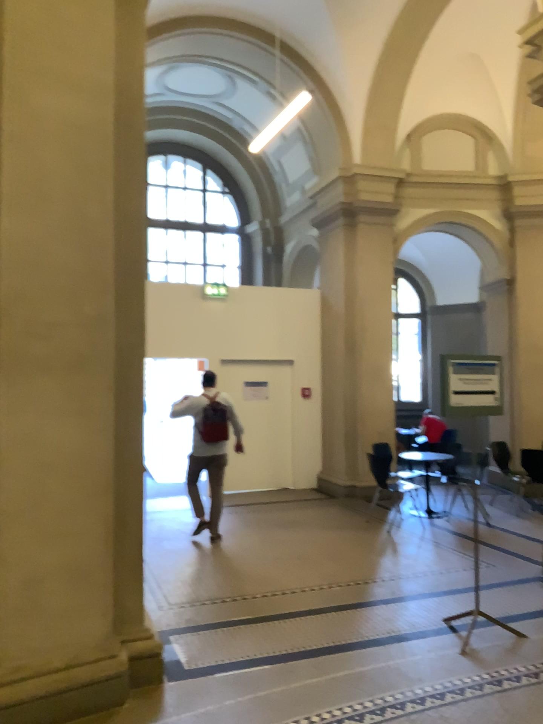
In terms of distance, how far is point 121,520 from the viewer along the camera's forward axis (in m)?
3.33

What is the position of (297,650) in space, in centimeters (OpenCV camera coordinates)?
(16, 178, 364)

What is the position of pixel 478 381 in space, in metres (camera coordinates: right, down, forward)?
(1.40, 0.19, 4.10)

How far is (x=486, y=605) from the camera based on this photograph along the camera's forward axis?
426 cm

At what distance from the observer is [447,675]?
3322mm

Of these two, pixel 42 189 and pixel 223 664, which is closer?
pixel 42 189

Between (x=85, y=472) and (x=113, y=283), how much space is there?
1031mm

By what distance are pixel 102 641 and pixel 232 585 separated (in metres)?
1.72

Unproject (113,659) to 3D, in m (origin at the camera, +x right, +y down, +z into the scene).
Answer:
(-0.82, 1.59, 3.17)

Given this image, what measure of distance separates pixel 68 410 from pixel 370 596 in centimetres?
269

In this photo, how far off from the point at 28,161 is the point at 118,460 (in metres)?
1.63

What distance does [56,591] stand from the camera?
303 cm

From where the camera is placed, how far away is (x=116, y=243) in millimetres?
3367

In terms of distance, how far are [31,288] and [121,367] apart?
668 mm

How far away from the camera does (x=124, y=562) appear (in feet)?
11.0

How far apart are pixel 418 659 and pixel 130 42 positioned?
3.93 metres

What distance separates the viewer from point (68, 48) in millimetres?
3168

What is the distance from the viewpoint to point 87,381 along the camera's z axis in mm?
3193

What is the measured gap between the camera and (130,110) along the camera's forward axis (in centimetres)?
347
